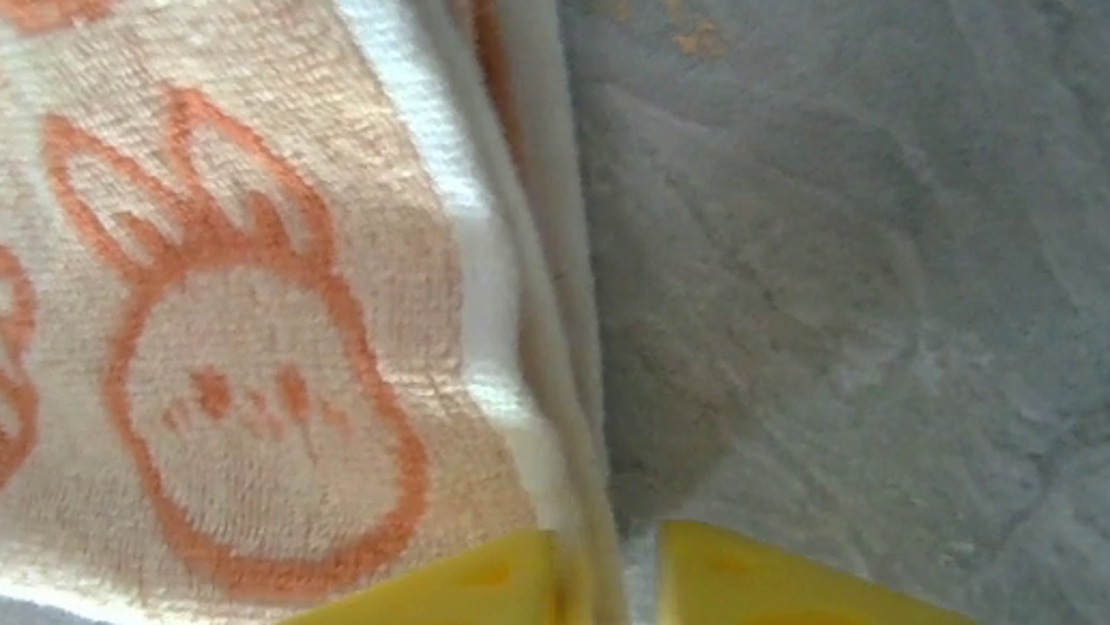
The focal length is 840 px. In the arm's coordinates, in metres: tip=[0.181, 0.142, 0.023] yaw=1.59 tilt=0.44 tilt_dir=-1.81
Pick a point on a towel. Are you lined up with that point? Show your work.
Towel: pixel (256, 327)
Where the gripper would land: (609, 565)
Gap right in the picture ~ -0.045 m
Gap up in the picture ~ 0.023 m
Picture right, in the arm's axes = (cos(yaw), sin(yaw)) = (cos(1.59), sin(1.59)) = (-0.019, 1.000)
Picture up, in the arm's axes = (-sin(yaw), cos(yaw)) = (-1.000, -0.019)
Move = gap right * picture right + gap up * picture up = -0.045 * (-0.019, 1.000) + 0.023 * (-1.000, -0.019) = (-0.022, -0.045) m
Target = tip + move = (0.181, 0.142) + (-0.022, -0.045) = (0.159, 0.097) m
Length of the move = sqrt((-0.022)**2 + (-0.045)**2) = 0.050 m
Lined up (within 0.02 m)? 0.050 >= 0.02, so no
